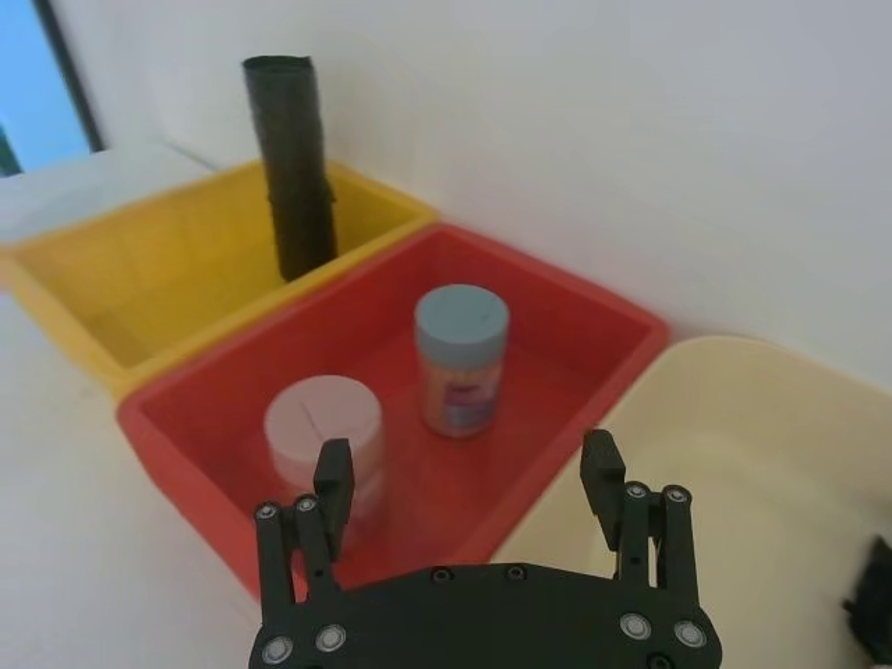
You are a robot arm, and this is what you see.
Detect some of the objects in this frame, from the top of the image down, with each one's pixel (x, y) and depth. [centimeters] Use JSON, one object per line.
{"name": "black object", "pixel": [283, 91], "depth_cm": 32.4}
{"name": "black object", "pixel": [81, 105], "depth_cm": 73.5}
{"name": "yellow plastic bin", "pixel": [131, 293], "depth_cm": 41.1}
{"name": "clear jar with gray lid", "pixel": [462, 331], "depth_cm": 28.0}
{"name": "pink cylindrical container", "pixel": [308, 413], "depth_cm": 23.6}
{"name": "red plastic bin", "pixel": [197, 431], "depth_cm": 28.6}
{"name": "beige plastic bin", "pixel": [785, 459], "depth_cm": 30.6}
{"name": "black object", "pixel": [650, 615], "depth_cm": 9.0}

